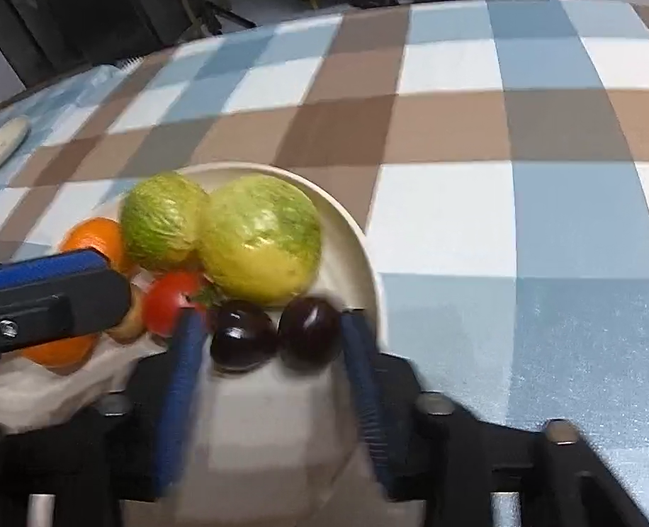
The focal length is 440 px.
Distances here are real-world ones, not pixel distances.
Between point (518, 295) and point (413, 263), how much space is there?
0.044 metres

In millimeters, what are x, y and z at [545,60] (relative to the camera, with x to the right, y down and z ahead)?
(142, -120, 225)

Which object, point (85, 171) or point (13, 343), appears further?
point (85, 171)

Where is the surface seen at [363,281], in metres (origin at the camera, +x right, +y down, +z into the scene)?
(0.013, 0.006, 0.146)

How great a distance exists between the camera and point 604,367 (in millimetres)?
121

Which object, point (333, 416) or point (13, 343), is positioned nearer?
point (13, 343)

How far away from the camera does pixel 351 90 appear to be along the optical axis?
26.0 cm

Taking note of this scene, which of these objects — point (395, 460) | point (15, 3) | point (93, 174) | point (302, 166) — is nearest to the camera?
point (395, 460)

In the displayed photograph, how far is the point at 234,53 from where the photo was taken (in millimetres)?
355

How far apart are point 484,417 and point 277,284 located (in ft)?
0.271

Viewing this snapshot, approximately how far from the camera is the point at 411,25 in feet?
0.967

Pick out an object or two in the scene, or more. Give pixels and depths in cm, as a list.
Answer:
- dark plum (308, 333): 13.8 cm

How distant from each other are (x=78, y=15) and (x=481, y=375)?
7.344 ft

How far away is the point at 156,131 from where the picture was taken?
1.005 ft

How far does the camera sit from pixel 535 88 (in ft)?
0.696

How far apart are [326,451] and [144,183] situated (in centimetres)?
13.0

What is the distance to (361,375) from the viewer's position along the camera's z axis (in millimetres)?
102

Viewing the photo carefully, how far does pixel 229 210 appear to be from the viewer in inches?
5.90
